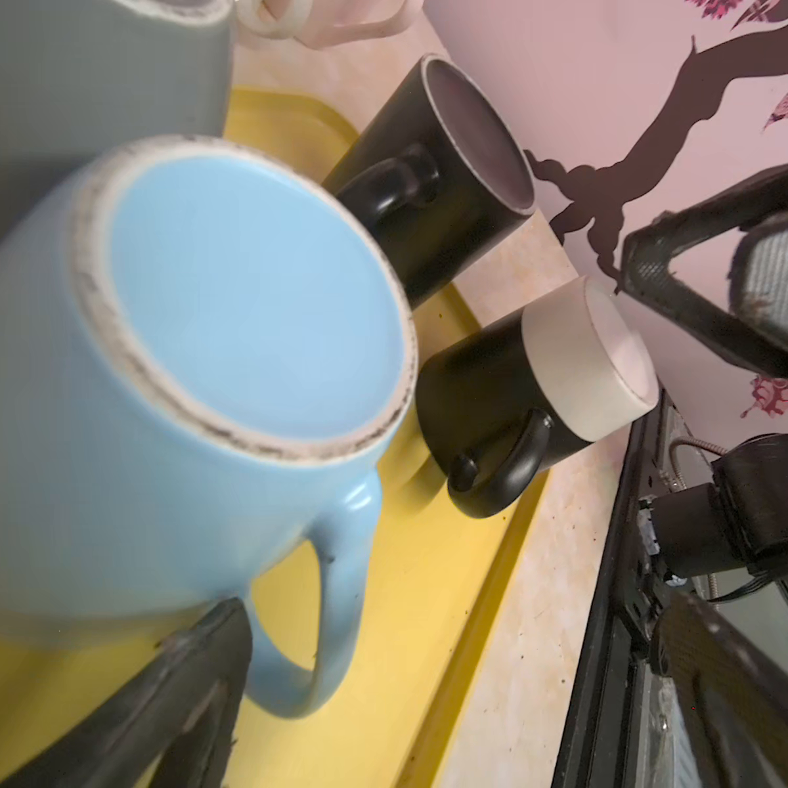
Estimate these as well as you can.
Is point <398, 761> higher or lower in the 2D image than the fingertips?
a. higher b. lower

b

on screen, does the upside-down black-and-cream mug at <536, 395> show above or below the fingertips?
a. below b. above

b

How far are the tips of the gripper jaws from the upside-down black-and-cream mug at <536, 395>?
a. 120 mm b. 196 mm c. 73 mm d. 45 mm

a

